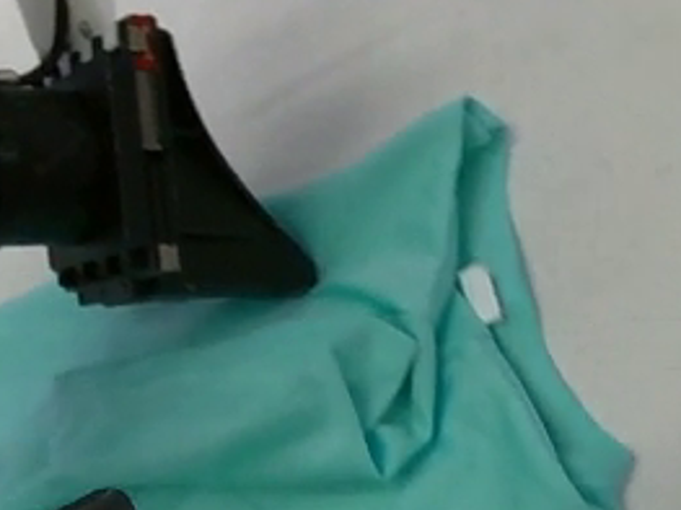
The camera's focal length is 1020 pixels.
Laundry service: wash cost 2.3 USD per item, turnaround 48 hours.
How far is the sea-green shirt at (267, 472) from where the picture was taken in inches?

15.8 inches

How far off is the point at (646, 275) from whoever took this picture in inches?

15.2 inches

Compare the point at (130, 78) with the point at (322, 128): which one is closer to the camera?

The point at (130, 78)

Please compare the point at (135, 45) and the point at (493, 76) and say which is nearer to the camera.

The point at (135, 45)

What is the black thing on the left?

It is a finger of the robot's gripper.

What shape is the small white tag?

Roughly rectangular

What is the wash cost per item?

The wash cost is 2.3 USD per item.

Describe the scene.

A black gripper finger reaches in from the left over a rumpled teal garment. The fabric lies on a plain white surface, with folds near the middle and a small white tag showing near its right edge.

